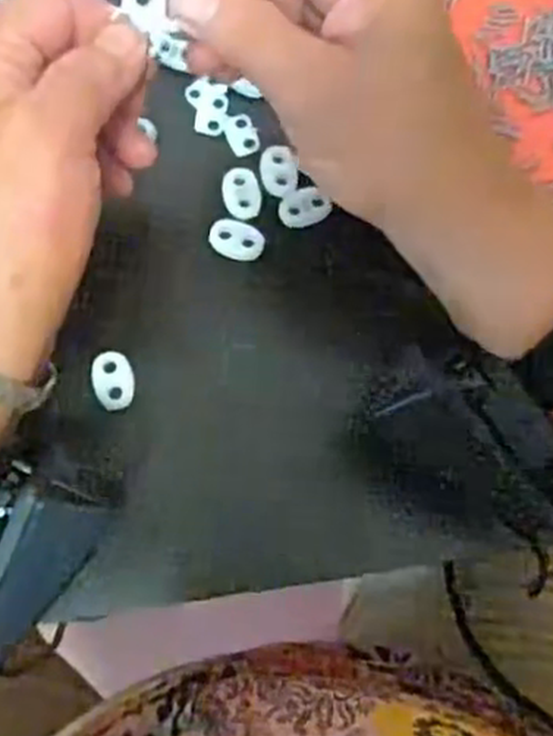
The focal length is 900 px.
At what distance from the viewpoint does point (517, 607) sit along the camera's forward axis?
53.4 cm

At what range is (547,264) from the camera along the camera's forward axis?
277mm

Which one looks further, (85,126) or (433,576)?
(433,576)

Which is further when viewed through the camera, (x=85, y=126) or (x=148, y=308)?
(x=148, y=308)

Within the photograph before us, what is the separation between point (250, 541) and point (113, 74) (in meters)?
0.177

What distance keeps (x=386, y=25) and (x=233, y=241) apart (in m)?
0.131

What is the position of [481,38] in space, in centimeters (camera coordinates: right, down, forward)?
(9.2, -14.6, 38.7)

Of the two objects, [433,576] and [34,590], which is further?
[433,576]

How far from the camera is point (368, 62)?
0.257 meters

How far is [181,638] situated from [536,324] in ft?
1.895

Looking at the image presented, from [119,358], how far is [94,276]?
35mm

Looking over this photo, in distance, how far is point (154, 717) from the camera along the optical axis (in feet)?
1.308

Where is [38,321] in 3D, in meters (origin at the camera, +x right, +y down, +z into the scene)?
(-0.069, -0.014, 0.261)

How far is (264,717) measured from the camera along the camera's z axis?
354mm

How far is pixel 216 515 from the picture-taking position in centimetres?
34.6

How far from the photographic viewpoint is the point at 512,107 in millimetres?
381

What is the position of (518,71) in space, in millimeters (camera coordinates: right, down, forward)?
(106, -130, 384)

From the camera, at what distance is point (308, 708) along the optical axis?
346 mm

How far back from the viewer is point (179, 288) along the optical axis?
362 mm

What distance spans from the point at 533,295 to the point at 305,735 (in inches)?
6.92

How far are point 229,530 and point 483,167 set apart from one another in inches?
6.42

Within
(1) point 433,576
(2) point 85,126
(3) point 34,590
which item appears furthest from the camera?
(1) point 433,576

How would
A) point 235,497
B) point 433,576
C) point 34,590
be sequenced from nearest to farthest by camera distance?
1. point 34,590
2. point 235,497
3. point 433,576
